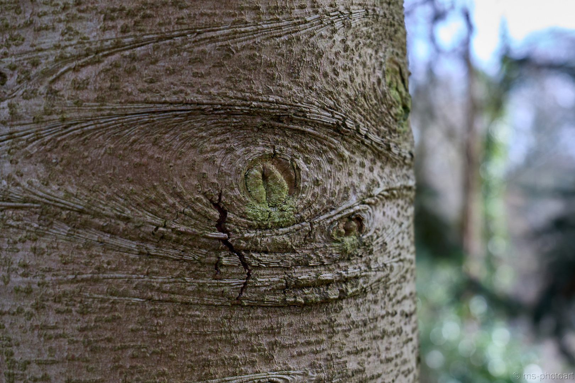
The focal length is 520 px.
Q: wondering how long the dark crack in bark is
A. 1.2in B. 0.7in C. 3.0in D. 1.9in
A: C
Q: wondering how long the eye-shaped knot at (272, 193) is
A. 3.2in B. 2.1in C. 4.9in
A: B
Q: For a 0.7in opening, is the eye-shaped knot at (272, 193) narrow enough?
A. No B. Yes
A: A
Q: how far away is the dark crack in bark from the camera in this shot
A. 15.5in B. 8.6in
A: A
